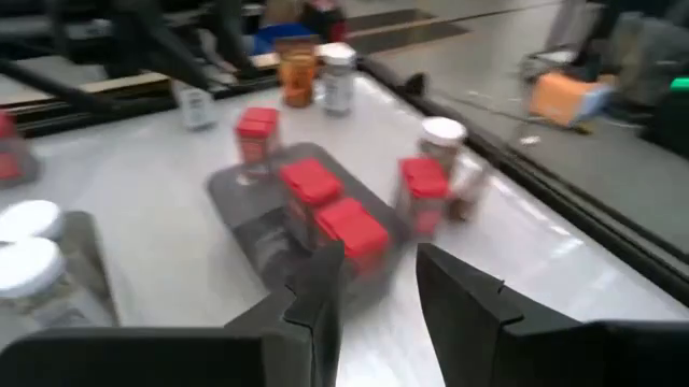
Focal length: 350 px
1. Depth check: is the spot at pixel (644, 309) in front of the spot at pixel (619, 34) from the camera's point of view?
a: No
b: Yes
b
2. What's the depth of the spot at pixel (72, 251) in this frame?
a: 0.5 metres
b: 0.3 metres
b
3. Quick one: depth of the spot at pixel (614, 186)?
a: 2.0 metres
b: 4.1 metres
a
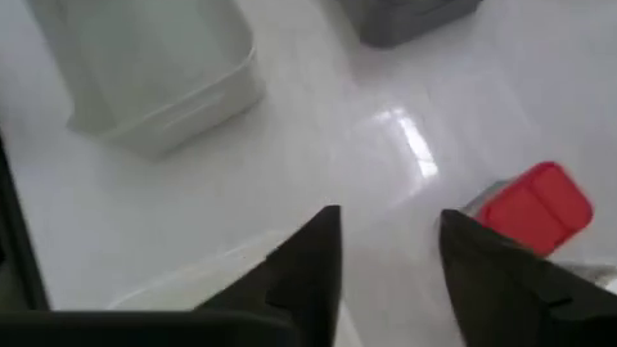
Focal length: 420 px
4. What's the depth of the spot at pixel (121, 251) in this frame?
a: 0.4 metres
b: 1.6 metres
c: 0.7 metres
a
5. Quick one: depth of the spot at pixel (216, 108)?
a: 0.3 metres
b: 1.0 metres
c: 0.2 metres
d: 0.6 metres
a
